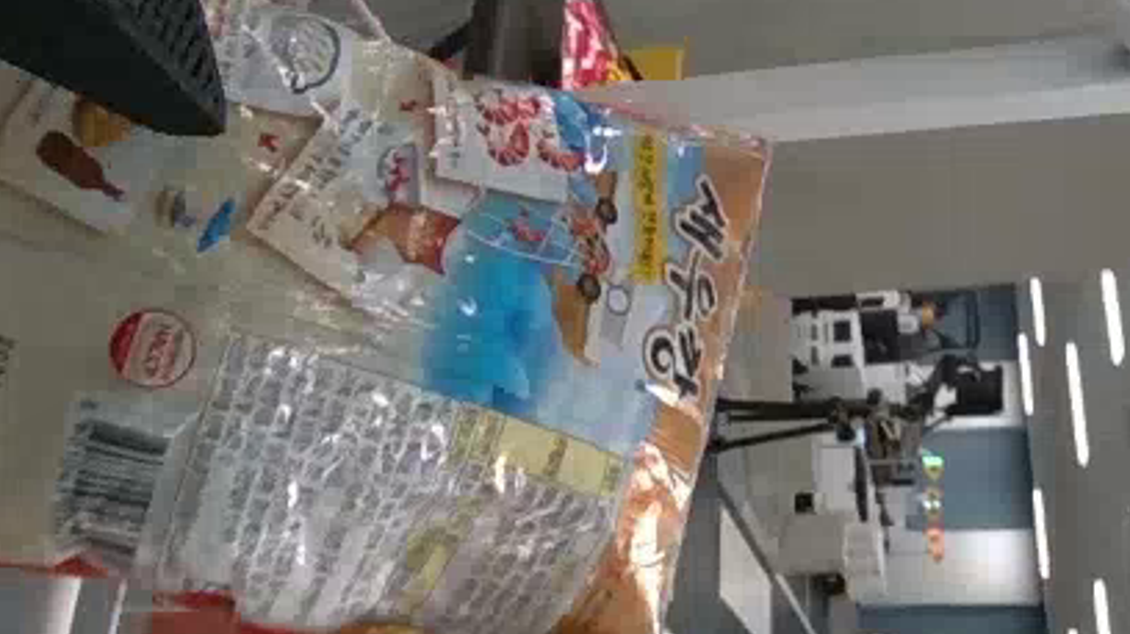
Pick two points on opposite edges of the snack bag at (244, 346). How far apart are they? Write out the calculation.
Actual span ≈ 12.0 cm
Opposite edges: (166, 599), (343, 30)
Apparent span = √((343 − 166)² + (599 − 30)²) = 596 px
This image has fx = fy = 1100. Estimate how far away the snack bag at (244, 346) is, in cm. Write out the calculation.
Depth = focal length × actual span / apparent span = 1100 × 12.0 / 596 = 22.1 cm
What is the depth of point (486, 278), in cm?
22.2
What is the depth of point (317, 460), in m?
0.21
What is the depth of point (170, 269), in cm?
20.4
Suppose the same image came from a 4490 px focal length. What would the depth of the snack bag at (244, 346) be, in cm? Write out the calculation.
Depth = focal length × actual span / apparent span = 4490 × 12.0 / 596 = 90.4 cm
